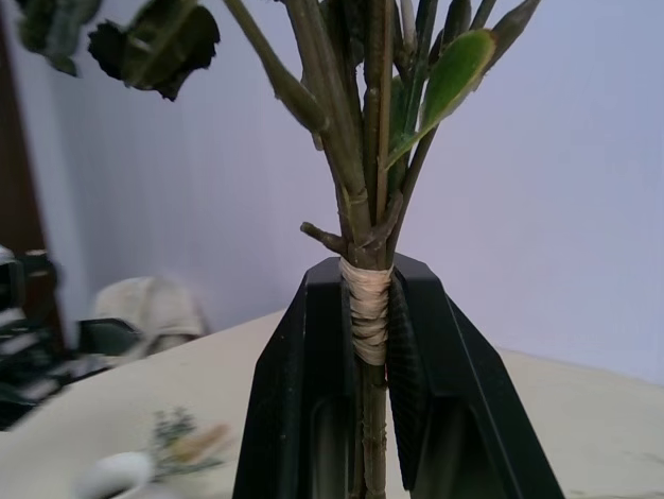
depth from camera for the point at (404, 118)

7.2 cm

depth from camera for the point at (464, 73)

6.8 cm

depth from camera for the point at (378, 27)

6.7 cm

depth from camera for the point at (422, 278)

7.7 cm

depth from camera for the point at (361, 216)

7.2 cm

